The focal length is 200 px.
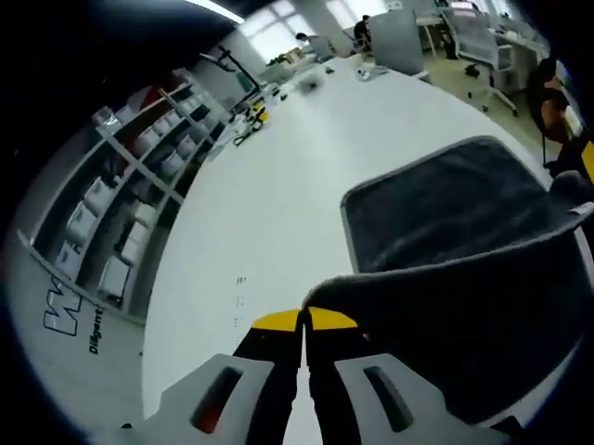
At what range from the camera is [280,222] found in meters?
0.381

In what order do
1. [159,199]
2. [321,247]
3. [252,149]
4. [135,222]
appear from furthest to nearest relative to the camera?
[159,199], [135,222], [252,149], [321,247]

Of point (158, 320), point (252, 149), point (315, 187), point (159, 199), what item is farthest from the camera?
point (159, 199)

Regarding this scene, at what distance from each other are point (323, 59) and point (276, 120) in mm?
2660

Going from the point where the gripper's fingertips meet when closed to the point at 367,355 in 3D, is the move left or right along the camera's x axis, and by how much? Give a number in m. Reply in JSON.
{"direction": "right", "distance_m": 0.028}

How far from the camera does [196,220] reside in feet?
2.177

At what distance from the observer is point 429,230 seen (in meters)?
0.204

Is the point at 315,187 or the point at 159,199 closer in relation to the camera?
the point at 315,187

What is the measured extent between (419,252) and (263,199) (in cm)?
36.1

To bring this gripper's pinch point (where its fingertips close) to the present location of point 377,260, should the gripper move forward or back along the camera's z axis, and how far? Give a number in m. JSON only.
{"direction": "forward", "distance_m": 0.100}

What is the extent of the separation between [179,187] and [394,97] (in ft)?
9.963

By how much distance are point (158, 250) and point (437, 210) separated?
9.149 ft

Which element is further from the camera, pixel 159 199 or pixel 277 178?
pixel 159 199

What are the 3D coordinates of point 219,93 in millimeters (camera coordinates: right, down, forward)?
(-2075, -3325, 3960)

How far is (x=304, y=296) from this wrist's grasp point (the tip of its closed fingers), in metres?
0.151

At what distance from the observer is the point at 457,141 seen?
24.5 centimetres

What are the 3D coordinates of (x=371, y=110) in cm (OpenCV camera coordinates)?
(18.7, -29.2, 43.2)

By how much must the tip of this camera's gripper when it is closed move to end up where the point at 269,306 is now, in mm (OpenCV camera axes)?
(-45, 81, 162)

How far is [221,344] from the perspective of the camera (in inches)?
11.44

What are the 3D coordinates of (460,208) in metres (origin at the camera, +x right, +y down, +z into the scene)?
(0.205, -0.018, 0.189)

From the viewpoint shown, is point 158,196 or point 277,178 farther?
point 158,196

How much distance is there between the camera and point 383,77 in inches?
20.51

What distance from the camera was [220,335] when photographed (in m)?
0.304

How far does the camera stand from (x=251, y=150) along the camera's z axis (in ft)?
2.361

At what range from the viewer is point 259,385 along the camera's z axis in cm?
4.7

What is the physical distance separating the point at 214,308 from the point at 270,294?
152 millimetres

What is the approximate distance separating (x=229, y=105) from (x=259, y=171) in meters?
4.968
